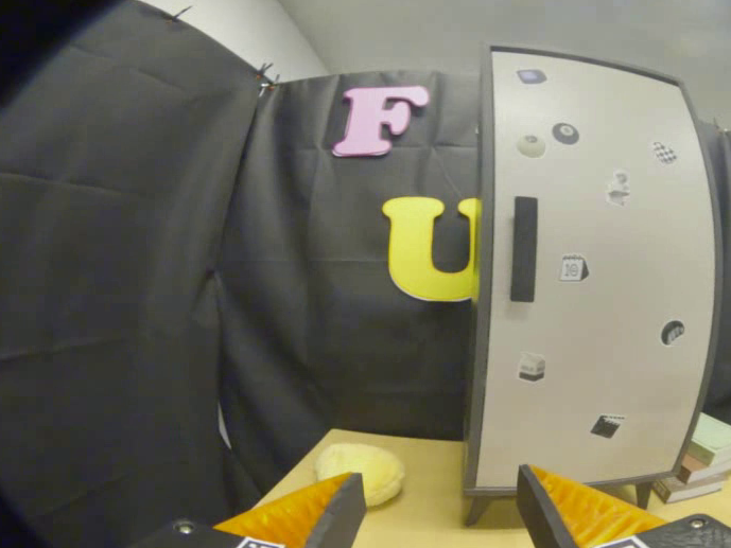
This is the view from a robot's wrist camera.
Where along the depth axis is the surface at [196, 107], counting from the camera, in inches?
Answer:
around 34.8 inches
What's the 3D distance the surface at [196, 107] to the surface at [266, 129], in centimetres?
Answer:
around 29.8 centimetres
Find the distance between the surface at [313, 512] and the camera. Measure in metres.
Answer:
around 0.099 metres
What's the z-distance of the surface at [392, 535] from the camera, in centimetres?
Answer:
around 44.2 centimetres
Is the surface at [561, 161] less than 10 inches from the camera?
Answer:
no
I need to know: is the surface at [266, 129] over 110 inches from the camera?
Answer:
no
